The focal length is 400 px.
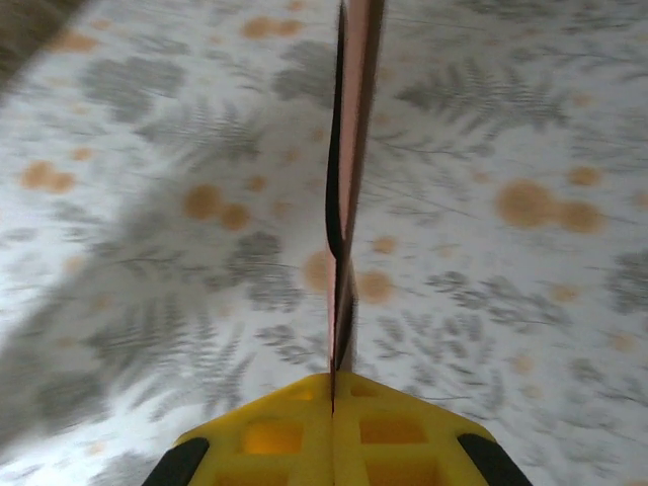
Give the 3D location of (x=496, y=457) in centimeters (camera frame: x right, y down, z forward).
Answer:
(2.5, 3.2, 5.8)

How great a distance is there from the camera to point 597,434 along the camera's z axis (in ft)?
0.835

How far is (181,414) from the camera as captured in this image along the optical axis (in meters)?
0.307

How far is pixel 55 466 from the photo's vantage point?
30.8 centimetres

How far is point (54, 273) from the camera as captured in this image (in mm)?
383

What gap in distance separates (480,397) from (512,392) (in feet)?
0.073

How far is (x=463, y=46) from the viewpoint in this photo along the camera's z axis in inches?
16.00

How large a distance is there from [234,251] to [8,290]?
0.771 feet

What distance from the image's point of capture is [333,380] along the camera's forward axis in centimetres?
8.3

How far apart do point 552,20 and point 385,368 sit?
385 millimetres

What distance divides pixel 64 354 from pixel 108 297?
0.060 meters

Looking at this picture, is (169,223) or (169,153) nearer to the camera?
(169,223)

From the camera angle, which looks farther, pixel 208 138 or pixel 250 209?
pixel 208 138

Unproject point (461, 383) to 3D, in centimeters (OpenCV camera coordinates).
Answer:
(9.6, 10.0, 28.1)

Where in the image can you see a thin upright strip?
(349, 152)

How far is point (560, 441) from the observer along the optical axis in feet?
0.842

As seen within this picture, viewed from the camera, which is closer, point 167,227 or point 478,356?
point 478,356

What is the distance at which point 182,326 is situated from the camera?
1.105ft
